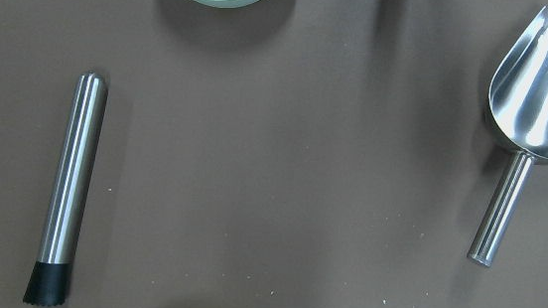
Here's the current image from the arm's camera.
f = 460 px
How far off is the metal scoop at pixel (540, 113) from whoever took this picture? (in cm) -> around 38.4 cm
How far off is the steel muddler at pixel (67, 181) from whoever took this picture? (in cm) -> around 40.3 cm
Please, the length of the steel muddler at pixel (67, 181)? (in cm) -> around 20.6 cm
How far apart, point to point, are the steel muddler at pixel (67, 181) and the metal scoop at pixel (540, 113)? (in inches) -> around 16.2 in
